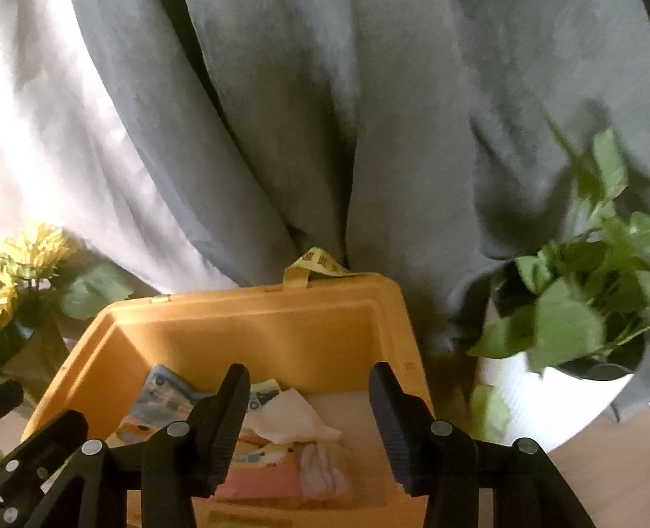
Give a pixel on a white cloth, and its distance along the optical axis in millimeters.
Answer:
(292,419), 257 millimeters

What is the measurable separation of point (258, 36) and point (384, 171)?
0.462ft

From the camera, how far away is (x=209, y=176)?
232mm

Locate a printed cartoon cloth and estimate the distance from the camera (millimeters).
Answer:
[165,399], 257 millimeters

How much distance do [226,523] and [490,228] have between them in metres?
0.354

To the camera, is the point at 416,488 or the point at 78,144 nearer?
the point at 416,488

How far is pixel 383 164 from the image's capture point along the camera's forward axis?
0.652 feet

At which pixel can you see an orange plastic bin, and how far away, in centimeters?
(254,330), 25.8 centimeters

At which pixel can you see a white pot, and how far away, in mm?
(559, 407), 135 mm

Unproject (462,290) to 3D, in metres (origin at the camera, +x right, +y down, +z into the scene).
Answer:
(0.147, 0.025, 0.302)

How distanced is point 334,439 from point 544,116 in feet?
1.074

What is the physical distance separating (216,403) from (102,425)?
0.761ft

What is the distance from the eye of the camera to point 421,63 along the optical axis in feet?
0.503

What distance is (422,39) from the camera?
0.144 meters

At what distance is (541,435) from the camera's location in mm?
160

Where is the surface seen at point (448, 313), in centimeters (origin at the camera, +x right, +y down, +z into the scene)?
(13.5, 5.2, 31.2)

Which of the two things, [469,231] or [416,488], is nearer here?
[416,488]

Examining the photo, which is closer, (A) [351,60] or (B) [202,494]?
(B) [202,494]

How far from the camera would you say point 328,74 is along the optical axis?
220 millimetres

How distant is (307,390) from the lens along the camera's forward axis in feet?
0.985

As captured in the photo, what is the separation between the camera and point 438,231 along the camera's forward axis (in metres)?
0.233
